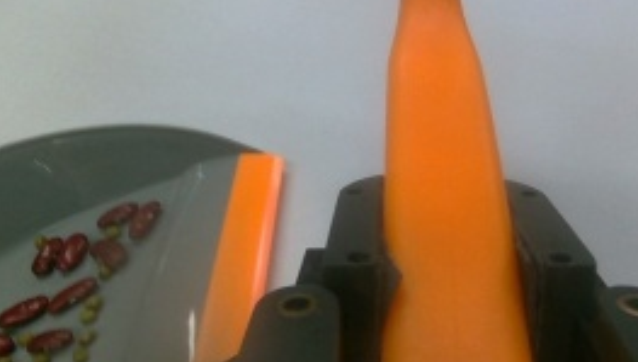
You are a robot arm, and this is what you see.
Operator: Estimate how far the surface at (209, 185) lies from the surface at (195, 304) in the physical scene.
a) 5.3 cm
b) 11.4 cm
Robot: a
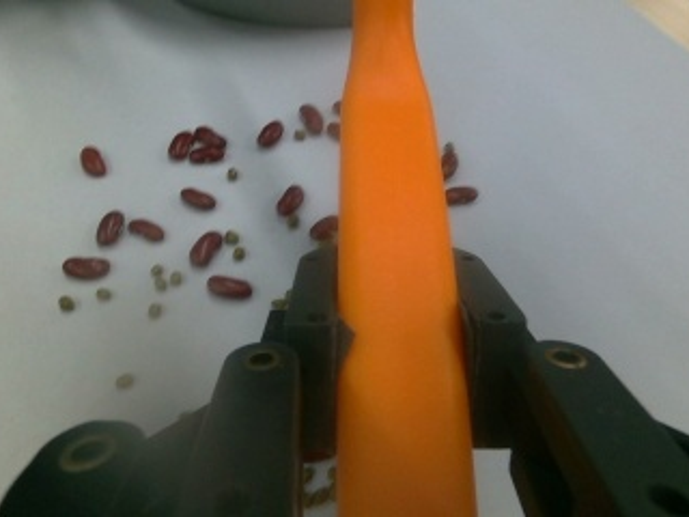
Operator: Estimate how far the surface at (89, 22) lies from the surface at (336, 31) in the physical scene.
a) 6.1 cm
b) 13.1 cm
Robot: b
